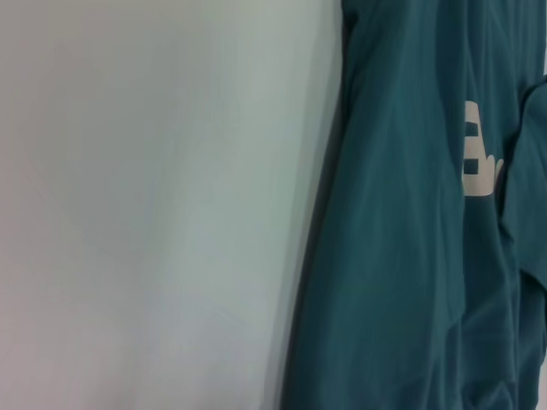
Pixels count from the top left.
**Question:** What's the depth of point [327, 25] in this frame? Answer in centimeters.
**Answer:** It's 22.0 cm away.

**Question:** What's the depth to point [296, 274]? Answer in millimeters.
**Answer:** Point [296, 274] sits about 196 mm away.

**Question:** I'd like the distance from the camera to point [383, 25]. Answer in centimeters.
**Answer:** Its depth is about 22.4 cm.

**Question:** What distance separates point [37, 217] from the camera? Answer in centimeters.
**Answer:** Somewhere near 11.4 cm.

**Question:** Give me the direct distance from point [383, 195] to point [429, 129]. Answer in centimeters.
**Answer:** Close to 8.0 cm.

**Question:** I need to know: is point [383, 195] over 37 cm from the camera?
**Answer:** no

